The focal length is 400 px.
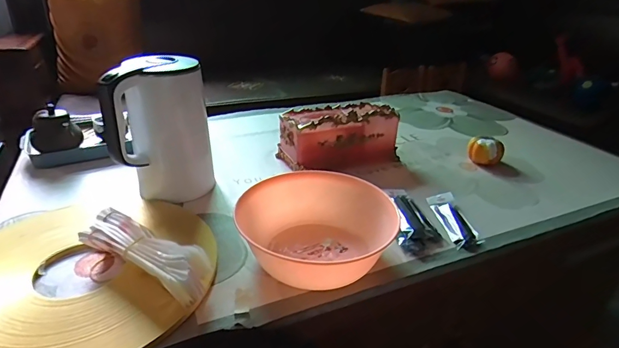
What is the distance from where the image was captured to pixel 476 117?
4.044 ft

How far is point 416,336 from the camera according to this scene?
768 millimetres

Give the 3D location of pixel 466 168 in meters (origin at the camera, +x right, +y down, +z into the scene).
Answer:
(0.375, -0.013, 0.945)

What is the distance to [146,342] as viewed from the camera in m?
0.471

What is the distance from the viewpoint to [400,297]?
77.6 cm

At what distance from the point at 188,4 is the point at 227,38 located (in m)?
0.262

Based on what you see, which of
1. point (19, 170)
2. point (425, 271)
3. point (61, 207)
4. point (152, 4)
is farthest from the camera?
point (152, 4)

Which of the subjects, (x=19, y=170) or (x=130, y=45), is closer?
(x=19, y=170)

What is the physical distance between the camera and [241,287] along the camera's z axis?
560mm

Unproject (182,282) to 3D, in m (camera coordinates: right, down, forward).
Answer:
(-0.158, 0.135, 0.494)

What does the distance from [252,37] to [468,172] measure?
5.391 feet

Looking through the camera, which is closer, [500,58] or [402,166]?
[402,166]

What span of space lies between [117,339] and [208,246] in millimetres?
196

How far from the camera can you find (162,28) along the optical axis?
2.128m

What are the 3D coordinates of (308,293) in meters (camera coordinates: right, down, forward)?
(-0.001, 0.166, 0.554)

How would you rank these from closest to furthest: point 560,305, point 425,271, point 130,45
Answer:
point 425,271 < point 560,305 < point 130,45

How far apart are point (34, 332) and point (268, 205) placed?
0.347 meters

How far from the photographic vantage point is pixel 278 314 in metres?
0.531

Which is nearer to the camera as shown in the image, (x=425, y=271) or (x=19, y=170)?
(x=425, y=271)

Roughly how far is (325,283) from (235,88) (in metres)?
1.591

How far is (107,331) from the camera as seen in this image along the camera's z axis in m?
0.478

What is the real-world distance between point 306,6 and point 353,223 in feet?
5.838

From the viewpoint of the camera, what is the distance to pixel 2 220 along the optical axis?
0.709 m
